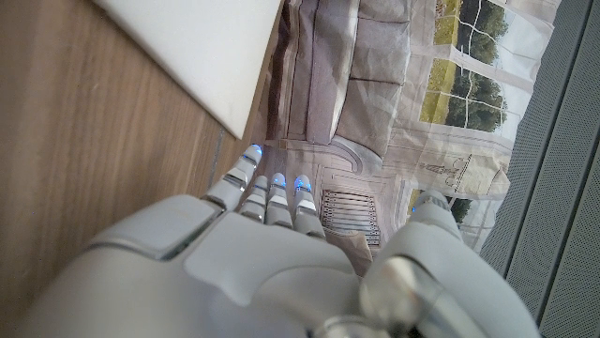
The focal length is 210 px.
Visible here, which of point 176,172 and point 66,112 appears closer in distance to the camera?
point 66,112

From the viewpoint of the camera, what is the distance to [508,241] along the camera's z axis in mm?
1226

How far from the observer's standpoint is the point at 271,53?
0.575 m

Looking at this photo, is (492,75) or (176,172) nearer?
(176,172)

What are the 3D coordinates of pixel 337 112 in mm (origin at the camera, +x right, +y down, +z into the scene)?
(100, -172, 607)

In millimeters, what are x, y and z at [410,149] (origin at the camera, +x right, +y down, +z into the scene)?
(307, -71, 604)

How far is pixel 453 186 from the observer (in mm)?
619

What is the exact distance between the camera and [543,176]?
1.171 meters

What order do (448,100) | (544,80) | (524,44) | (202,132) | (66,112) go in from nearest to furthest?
1. (66,112)
2. (202,132)
3. (448,100)
4. (524,44)
5. (544,80)

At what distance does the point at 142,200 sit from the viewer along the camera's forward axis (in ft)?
0.637

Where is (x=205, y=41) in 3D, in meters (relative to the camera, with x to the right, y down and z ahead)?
(-0.099, -0.126, 0.213)

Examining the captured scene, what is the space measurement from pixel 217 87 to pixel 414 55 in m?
0.530

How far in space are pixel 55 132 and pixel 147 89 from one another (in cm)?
6.9

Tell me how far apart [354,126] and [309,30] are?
275mm

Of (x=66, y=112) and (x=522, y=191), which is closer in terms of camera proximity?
(x=66, y=112)

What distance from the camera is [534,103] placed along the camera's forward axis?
3.822 feet

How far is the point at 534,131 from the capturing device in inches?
46.39

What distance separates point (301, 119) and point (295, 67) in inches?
5.34

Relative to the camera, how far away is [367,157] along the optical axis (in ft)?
2.057

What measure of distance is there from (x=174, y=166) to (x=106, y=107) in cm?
10.6

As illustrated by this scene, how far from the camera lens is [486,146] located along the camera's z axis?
22.78 inches

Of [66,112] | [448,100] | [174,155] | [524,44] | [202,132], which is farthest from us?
[524,44]

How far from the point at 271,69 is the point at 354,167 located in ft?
1.158
